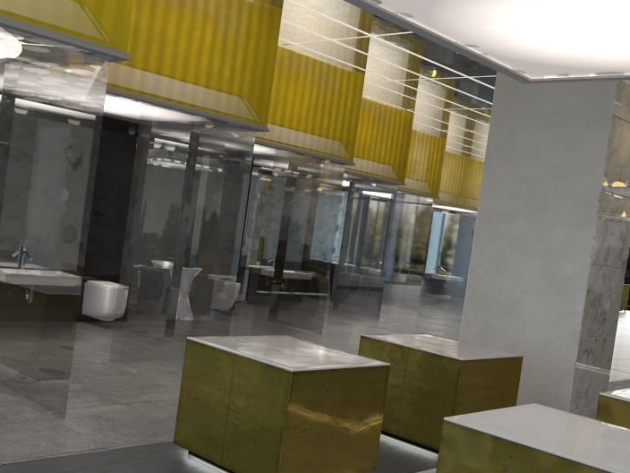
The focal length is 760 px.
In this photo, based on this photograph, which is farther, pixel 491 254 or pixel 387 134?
pixel 387 134

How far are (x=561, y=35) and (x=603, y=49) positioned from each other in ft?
1.83

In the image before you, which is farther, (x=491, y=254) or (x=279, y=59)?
(x=279, y=59)

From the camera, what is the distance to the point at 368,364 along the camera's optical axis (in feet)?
24.9

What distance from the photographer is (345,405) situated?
24.0 ft

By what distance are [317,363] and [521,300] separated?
5.57 metres

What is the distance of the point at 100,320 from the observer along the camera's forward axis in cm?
1437

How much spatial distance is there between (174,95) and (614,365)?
1413 centimetres

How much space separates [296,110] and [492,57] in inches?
338

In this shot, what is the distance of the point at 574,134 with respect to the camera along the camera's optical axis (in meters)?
11.7

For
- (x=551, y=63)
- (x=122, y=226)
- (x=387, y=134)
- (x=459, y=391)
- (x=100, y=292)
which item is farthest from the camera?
(x=387, y=134)

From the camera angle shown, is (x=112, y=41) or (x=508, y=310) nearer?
(x=112, y=41)

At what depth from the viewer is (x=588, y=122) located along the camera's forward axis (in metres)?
11.6

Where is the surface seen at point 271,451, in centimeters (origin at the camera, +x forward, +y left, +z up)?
(668, 39, -184)

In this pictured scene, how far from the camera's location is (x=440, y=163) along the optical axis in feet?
90.0

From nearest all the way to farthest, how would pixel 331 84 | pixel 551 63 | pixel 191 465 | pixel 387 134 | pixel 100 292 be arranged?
pixel 191 465 → pixel 551 63 → pixel 100 292 → pixel 331 84 → pixel 387 134

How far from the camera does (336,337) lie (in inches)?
701

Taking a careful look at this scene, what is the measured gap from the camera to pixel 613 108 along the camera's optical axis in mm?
11457

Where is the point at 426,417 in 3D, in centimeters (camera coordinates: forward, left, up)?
(923, -118, -203)

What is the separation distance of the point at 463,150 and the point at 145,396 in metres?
23.0

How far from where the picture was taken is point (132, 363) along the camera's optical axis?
11.2 m

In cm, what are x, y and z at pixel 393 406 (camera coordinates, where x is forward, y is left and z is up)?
(947, -85, -198)

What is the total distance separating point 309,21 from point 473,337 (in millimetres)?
5879
